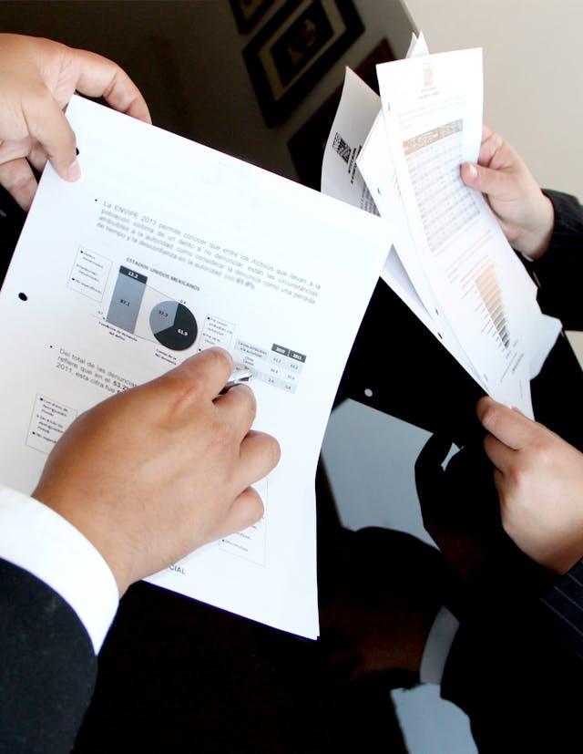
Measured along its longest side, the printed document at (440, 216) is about 10.6 inches.
